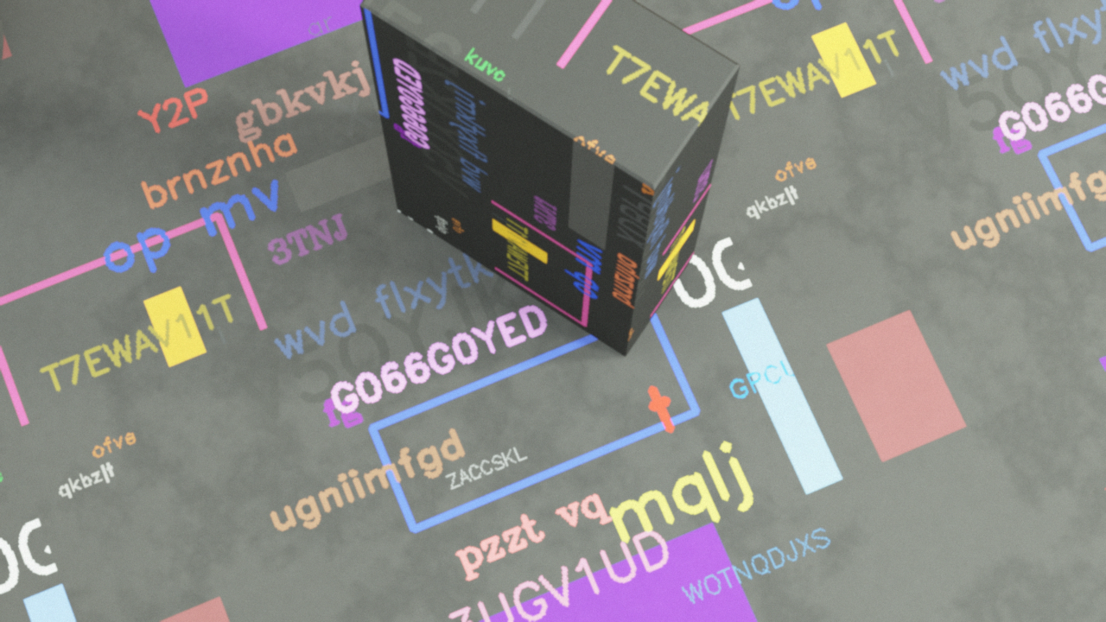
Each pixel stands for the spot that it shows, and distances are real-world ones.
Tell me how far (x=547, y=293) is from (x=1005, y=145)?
16.5 cm

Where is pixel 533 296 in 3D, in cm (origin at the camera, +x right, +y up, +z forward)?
(-0.6, 0.5, 69.9)

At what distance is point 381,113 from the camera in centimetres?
62.1

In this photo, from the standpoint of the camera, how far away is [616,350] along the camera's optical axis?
2.279 ft

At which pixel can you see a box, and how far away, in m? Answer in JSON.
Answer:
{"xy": [554, 143], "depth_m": 0.551}

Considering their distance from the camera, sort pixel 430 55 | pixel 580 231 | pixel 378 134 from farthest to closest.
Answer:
pixel 378 134 > pixel 580 231 > pixel 430 55

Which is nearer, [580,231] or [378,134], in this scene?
[580,231]

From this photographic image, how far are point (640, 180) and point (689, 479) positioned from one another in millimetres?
174

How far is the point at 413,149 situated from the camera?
0.63 m

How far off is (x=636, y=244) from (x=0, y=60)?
259 millimetres

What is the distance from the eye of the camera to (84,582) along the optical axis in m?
0.67

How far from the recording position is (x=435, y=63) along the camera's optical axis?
0.55 meters

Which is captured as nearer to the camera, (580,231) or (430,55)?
(430,55)

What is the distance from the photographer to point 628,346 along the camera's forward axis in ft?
2.25

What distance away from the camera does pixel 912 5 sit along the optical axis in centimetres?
73.1

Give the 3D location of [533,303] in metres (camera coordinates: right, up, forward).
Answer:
(-0.006, 0.002, 0.701)

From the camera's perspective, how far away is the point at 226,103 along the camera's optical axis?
0.72 metres

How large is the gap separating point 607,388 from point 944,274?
0.12 metres
